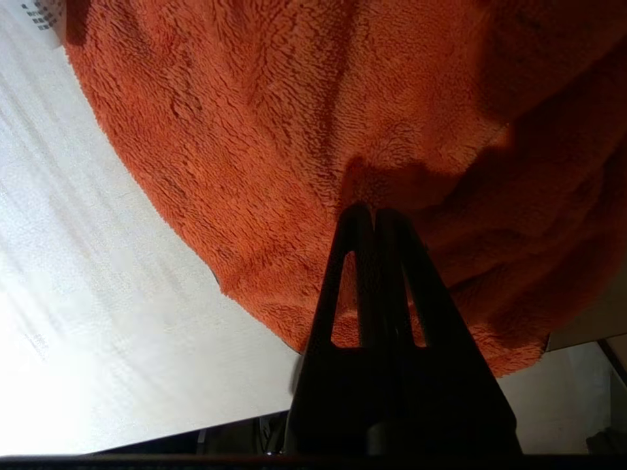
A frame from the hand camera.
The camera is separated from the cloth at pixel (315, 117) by 14.1 centimetres.
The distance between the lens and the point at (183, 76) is 14.7 centimetres.
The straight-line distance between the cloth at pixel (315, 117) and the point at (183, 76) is 4.8 centimetres.
